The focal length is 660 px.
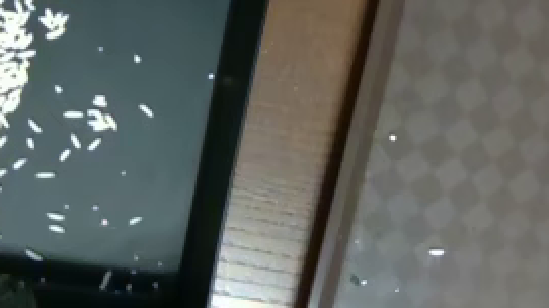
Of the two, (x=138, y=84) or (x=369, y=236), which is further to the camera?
(x=369, y=236)

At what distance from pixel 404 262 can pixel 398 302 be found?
19mm

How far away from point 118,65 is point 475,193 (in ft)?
0.522

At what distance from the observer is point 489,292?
0.984 feet

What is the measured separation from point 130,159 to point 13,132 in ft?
0.146

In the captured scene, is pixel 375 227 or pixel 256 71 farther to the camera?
pixel 375 227

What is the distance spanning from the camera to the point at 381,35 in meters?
0.264

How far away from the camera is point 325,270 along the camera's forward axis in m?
0.287

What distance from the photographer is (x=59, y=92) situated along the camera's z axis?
255 mm

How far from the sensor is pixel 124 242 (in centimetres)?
27.3

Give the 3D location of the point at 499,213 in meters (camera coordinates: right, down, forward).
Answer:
(0.100, 0.026, 0.291)

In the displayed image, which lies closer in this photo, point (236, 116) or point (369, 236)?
point (236, 116)

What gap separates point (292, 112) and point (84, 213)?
0.091 m

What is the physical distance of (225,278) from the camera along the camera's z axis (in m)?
0.284

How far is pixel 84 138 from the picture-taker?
260 mm

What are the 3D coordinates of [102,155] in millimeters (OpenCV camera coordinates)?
(-67, 0, 263)

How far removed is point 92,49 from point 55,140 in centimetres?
3.8

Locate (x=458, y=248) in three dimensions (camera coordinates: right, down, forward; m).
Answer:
(0.081, 0.041, 0.292)

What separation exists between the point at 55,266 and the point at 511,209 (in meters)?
0.193

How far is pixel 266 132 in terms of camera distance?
0.270 m

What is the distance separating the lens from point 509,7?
0.877 ft
